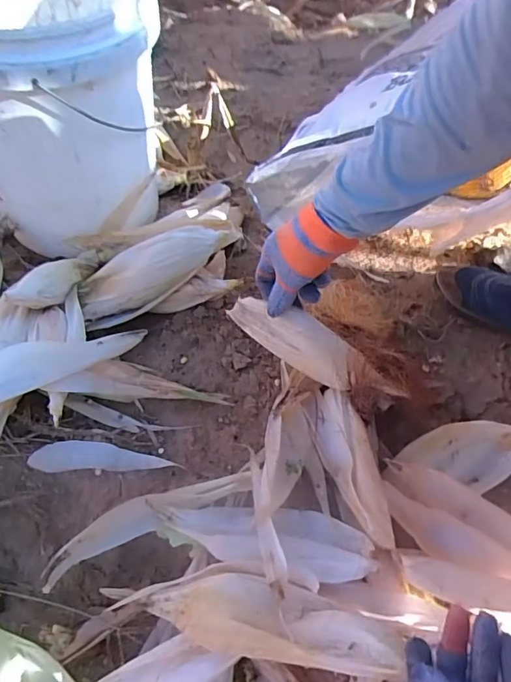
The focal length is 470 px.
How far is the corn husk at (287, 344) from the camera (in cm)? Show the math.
Edges: (234, 305), (349, 384)
Actual size: about 15.5 cm
Size in pixels = sqrt((349 - 234)^2 + (384 - 305)^2) = 140 px
Distance from the camera = focal length * actual size / size in pixels = 470 * 15.5 / 140 = 52.0 cm
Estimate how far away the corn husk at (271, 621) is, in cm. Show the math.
Edges: (136, 594), (404, 647)
Actual size: about 24.4 cm
Size in pixels = sqrt((404 - 136)^2 + (647 - 594)^2) = 273 px
Distance from the camera = focal length * actual size / size in pixels = 470 * 24.4 / 273 = 42.0 cm
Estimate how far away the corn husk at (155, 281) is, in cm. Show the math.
Edges: (87, 329), (221, 229)
Actual size: about 21.3 cm
Size in pixels = sqrt((221 - 87)^2 + (329 - 229)^2) = 167 px
Distance from the camera = focal length * actual size / size in pixels = 470 * 21.3 / 167 = 59.9 cm
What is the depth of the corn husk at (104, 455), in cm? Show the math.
Edges: (27, 464), (178, 465)
Actual size: about 17.4 cm
Size in pixels = sqrt((178 - 27)^2 + (465 - 464)^2) = 151 px
Distance from the camera = focal length * actual size / size in pixels = 470 * 17.4 / 151 = 54.2 cm
